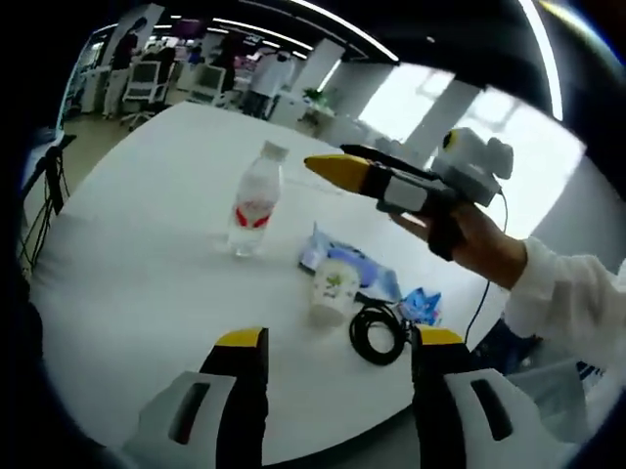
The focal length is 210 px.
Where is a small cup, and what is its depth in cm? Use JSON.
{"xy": [335, 280], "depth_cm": 28.4}
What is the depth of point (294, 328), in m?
0.259
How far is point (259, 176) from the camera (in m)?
0.219
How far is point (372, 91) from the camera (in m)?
3.674
